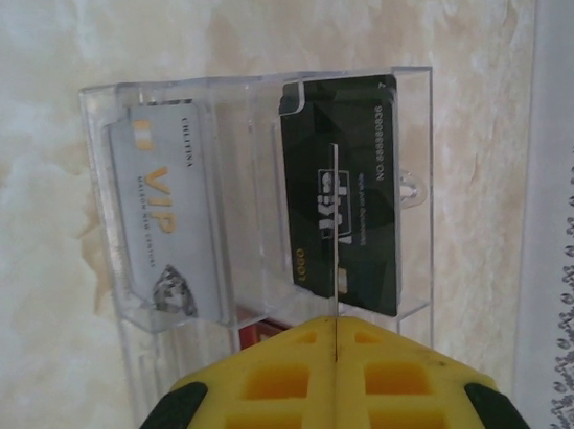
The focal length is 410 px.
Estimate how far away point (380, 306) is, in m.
0.164
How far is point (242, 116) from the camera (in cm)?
16.5
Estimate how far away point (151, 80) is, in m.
0.181
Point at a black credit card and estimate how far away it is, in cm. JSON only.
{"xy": [347, 113], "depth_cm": 15.3}
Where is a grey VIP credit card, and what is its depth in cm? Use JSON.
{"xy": [157, 142], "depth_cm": 15.4}
